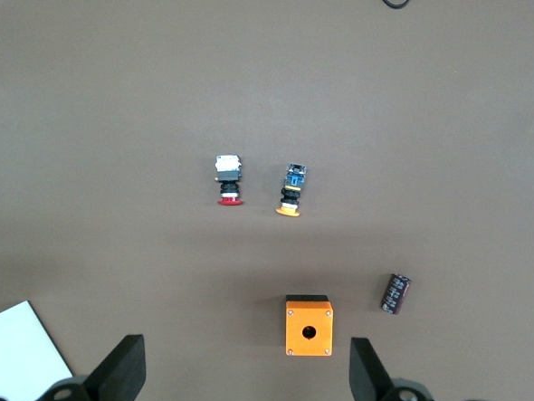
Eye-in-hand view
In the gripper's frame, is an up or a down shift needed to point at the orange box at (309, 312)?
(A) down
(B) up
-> A
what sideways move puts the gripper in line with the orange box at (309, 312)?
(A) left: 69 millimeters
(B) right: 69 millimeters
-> B
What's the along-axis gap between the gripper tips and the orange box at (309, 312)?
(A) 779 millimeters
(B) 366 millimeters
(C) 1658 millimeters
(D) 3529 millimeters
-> B
